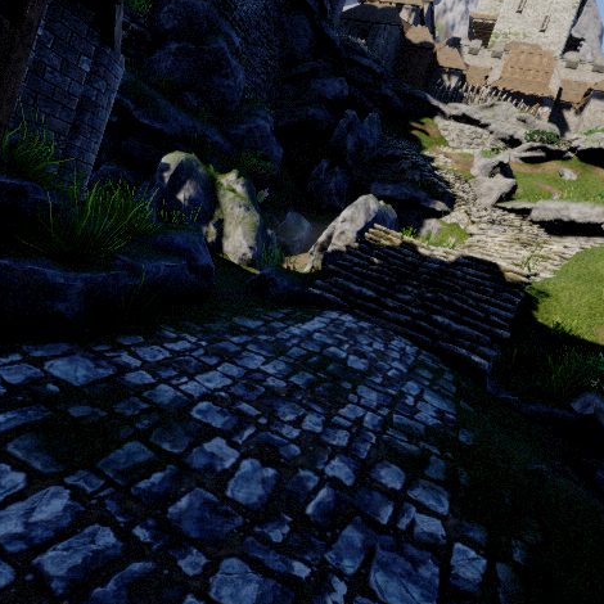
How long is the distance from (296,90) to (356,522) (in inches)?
1141

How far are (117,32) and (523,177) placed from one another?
23.8 m

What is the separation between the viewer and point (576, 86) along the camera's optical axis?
39824mm

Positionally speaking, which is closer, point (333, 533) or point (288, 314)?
point (333, 533)

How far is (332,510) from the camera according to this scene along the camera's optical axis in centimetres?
293

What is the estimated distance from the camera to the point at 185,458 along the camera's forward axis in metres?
2.93

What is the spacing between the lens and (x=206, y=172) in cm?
1297

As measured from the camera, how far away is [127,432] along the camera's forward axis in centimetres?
294

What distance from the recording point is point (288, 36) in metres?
25.3

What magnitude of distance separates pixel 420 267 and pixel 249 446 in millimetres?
7289

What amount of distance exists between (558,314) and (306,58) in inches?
981

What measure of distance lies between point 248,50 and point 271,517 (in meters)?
25.8

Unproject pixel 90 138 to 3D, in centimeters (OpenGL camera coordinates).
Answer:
(-342, 267, -645)

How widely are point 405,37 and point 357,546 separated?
4677 cm

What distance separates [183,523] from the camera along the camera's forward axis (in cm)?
242

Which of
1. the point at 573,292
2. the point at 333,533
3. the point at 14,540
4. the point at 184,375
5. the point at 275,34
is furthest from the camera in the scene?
the point at 275,34

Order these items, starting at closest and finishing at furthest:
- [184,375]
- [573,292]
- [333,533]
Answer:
[333,533] < [184,375] < [573,292]

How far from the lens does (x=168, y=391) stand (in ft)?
11.8

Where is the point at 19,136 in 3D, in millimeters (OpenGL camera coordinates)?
(-2635, 1551, -3728)

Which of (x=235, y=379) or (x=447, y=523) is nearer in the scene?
(x=447, y=523)

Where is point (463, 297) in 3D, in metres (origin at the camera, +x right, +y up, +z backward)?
(3.33, 0.13, -8.49)

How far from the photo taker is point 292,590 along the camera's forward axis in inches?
88.5
